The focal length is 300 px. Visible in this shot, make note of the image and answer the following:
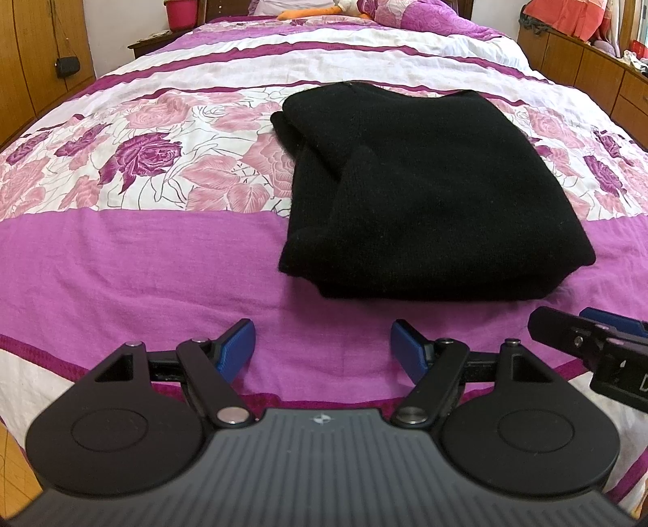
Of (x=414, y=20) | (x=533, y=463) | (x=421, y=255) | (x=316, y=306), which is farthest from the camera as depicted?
(x=414, y=20)

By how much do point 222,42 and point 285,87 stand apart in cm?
71.6

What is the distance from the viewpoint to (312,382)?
0.14 metres

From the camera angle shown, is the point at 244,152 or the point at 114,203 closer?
the point at 114,203

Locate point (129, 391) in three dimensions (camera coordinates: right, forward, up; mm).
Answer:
(-49, 59, -35)

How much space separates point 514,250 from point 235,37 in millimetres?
1172

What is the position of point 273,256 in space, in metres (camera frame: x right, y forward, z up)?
(-0.030, 0.177, -0.001)

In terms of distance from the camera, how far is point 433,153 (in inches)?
7.06

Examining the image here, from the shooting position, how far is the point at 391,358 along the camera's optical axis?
0.14m

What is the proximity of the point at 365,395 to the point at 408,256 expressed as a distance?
7.0 cm

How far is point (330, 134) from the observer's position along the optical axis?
0.637ft

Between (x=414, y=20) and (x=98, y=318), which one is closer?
(x=98, y=318)

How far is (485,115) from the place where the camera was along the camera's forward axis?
8.12 inches

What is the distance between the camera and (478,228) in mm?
145

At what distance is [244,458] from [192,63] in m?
0.76

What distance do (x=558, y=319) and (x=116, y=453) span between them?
6.70 inches

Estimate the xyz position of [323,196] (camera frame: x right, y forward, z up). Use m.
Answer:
(0.000, 0.166, 0.032)

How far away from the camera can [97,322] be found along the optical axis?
14.1 cm

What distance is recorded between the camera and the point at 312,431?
0.06 meters

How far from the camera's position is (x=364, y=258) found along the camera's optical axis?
0.448 ft

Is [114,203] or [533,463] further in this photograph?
[114,203]

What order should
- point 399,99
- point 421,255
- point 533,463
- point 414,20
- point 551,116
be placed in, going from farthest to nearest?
1. point 414,20
2. point 551,116
3. point 399,99
4. point 421,255
5. point 533,463

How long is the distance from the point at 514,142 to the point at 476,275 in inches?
4.93
